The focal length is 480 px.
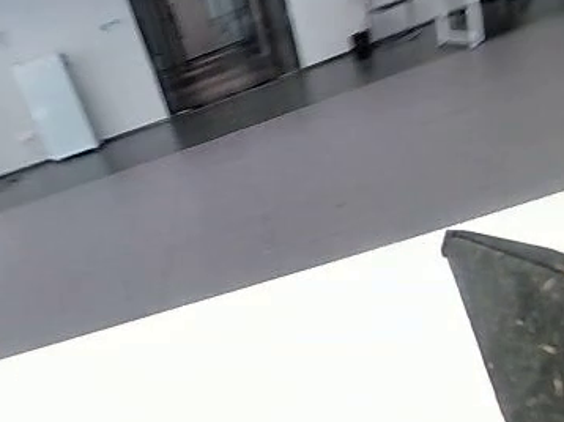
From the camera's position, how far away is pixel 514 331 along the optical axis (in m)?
0.081

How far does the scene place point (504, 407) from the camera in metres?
0.085

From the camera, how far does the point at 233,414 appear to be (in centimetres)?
29.1

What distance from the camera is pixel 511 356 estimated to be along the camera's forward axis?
8.2 centimetres

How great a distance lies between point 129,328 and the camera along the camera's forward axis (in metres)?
0.408

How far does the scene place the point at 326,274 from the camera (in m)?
0.401

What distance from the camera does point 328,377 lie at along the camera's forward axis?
0.981ft

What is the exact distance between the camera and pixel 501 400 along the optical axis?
8.6 centimetres
